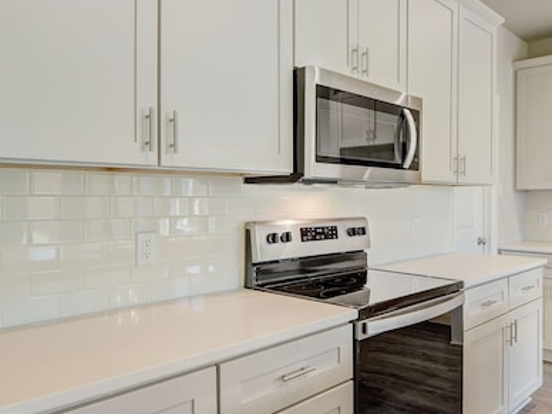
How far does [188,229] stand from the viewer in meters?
1.84

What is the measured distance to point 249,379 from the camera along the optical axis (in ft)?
4.22

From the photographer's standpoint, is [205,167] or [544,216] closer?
[205,167]

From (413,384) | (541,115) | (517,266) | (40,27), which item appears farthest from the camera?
(541,115)

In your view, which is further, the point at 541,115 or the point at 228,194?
the point at 541,115

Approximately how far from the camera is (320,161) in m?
1.78

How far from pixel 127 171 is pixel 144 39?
1.42ft

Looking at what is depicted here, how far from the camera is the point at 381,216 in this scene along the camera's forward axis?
2.60 m

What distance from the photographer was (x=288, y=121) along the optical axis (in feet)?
5.76

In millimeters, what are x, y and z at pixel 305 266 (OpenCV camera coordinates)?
(134, 262, 2131)

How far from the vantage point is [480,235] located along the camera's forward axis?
349 cm

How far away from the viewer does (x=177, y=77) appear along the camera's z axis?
1458 mm

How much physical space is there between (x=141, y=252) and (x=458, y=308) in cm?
131

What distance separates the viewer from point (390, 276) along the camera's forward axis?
2217 mm

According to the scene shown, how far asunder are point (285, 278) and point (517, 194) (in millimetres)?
2832

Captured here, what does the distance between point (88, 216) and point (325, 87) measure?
92 cm

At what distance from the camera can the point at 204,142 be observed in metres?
1.53

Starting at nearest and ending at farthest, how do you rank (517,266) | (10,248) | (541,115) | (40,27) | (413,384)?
(40,27)
(10,248)
(413,384)
(517,266)
(541,115)

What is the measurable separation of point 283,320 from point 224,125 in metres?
0.63

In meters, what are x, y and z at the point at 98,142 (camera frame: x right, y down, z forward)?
(-0.45, -0.17, 1.33)

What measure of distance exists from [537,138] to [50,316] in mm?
3687

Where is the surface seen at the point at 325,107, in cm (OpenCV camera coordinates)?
(19, -37, 181)

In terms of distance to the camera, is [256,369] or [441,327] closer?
[256,369]
